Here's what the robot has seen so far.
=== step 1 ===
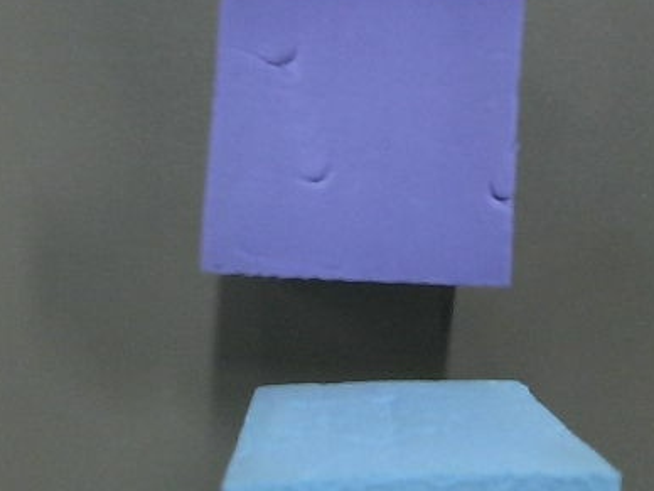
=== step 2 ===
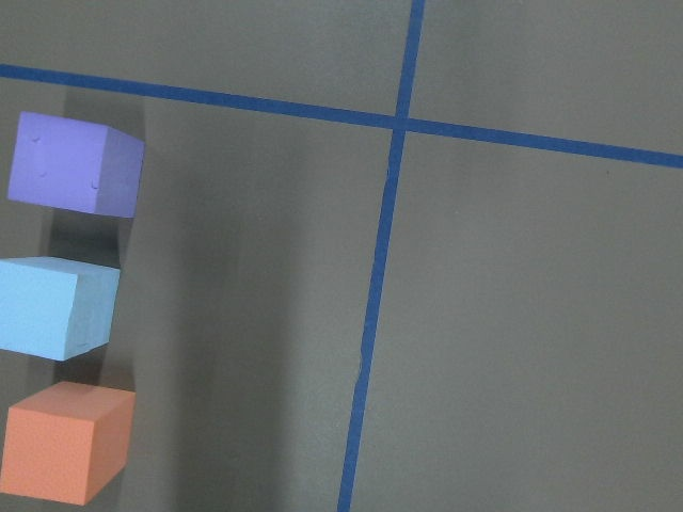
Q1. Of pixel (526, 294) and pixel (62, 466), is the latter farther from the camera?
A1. No.

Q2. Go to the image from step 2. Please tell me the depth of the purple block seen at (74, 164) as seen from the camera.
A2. 33 cm.

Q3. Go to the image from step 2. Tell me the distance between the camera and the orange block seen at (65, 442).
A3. 33 cm.

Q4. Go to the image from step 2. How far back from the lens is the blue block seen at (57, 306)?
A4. 33 cm.

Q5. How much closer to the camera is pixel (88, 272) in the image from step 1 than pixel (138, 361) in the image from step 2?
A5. 18 cm.

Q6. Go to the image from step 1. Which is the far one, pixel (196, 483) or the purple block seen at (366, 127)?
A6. Pixel (196, 483).

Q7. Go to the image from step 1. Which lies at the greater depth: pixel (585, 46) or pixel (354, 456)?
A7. Pixel (585, 46).

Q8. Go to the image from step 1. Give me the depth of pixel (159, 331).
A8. 21 cm.

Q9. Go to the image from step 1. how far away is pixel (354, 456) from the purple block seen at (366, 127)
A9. 6 cm.

